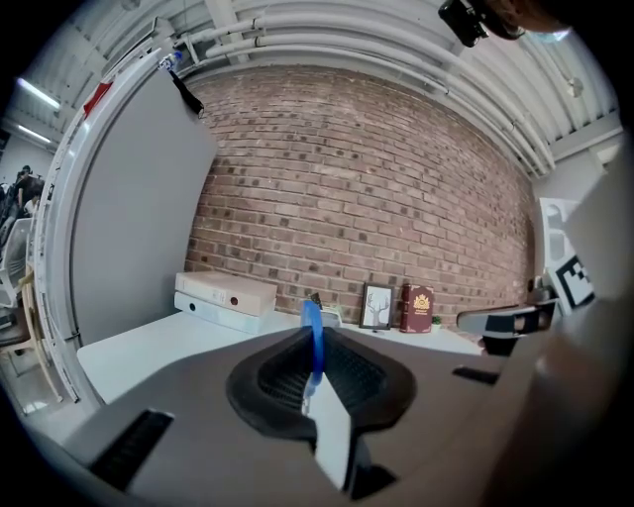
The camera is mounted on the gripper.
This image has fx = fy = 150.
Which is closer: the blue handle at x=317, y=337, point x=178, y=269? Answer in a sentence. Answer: Measured from the camera, the closer of the blue handle at x=317, y=337 and point x=178, y=269 is the blue handle at x=317, y=337.
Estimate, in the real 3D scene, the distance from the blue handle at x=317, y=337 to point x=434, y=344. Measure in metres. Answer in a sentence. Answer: The straight-line distance between the blue handle at x=317, y=337 and point x=434, y=344 is 0.683 m.
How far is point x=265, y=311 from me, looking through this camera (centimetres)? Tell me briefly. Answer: In camera coordinates, point x=265, y=311 has a depth of 48.3 cm.
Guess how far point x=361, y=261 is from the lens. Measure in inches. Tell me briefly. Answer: Measured from the camera, point x=361, y=261 is 26.4 in away.
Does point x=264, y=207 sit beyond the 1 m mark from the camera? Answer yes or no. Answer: no
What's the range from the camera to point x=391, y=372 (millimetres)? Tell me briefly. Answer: Point x=391, y=372 lies at roughly 46 mm from the camera.
